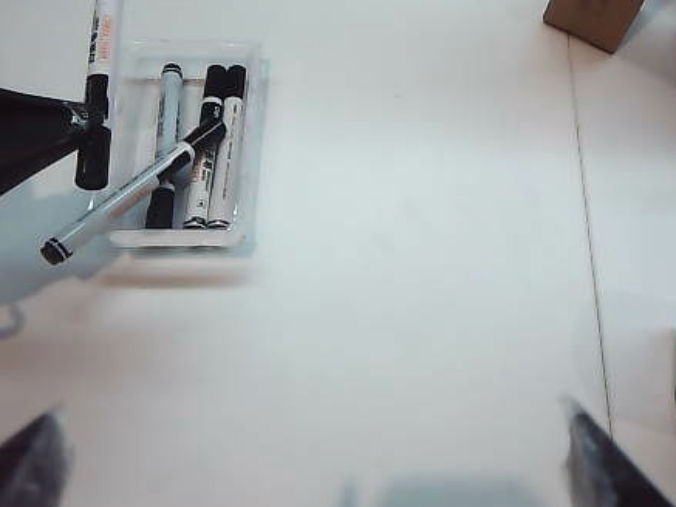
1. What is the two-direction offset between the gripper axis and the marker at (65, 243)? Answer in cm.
18.1 centimeters left; 18.0 centimeters down
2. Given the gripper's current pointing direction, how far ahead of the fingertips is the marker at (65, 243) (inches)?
10.3 inches
